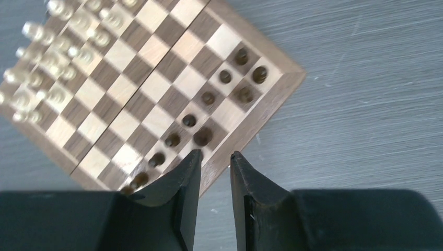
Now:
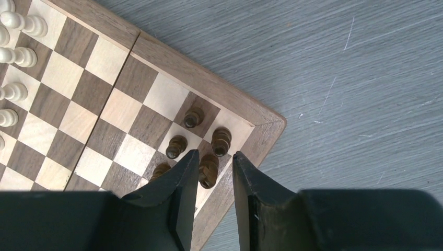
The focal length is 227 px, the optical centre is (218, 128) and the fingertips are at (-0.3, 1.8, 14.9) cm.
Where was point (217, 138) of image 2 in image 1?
[256, 74]
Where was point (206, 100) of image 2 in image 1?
[251, 49]
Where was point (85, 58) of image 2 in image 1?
[172, 5]
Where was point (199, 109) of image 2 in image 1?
[246, 53]
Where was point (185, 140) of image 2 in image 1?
[231, 76]
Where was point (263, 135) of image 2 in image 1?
[288, 81]
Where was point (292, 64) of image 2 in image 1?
[314, 39]
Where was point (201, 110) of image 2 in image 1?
[247, 55]
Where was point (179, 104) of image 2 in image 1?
[231, 49]
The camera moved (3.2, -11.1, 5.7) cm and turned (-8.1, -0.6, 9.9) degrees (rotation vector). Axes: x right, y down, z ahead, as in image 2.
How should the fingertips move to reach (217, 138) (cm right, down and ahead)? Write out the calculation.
In image 1: (256, 74)
Lens distortion: small
Corrected for the turn = (256, 74) rotated by (8.1, 0.6, -9.9) degrees = (247, 32)
Shift in y = 32 - 138 = -106 px
Pixels from centre = 32 - 128 = -96 px
Depth = (focal length * move down - pixels from centre * move ahead) / shift = (227 * (-11.1) - (-96) * 5.7) / (-106) = (-2519.7 - (-547.2)) / (-106) = -1972.5 / (-106) = 18.6 cm
Right of the camera = (x - centre x) * depth / focal length = (217 - 218) * 18.6 / 227 = -0.1 cm
Down from the camera = (y - centre y) * depth / focal length = (138 - 128) * 18.6 / 227 = 0.8 cm
From the fingertips = (right, down, depth) - fingertips = (-0.1, 0.8, 18.6) - (-0.3, 1.8, 14.9) = (0.2, -1.0, 3.7) cm
Between the fingers? no
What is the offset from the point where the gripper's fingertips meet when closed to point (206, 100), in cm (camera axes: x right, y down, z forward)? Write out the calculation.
In image 1: (251, 49)
Lens distortion: small
Corrected for the turn = (251, 49) rotated by (8.1, 0.6, -9.9) degrees = (238, 6)
Shift in y = 6 - 100 = -94 px
Pixels from centre = 6 - 128 = -122 px
Depth = (focal length * move down - pixels from centre * move ahead) / shift = (227 * (-11.1) - (-122) * 5.7) / (-94) = (-2519.7 - (-695.4)) / (-94) = -1824.3 / (-94) = 19.4 cm
Right of the camera = (x - centre x) * depth / focal length = (206 - 218) * 19.4 / 227 = -1.0 cm
Down from the camera = (y - centre y) * depth / focal length = (100 - 128) * 19.4 / 227 = -2.4 cm
From the fingertips = (right, down, depth) - fingertips = (-1.0, -2.4, 19.4) - (-0.3, 1.8, 14.9) = (-0.7, -4.2, 4.5) cm
Between the fingers? no
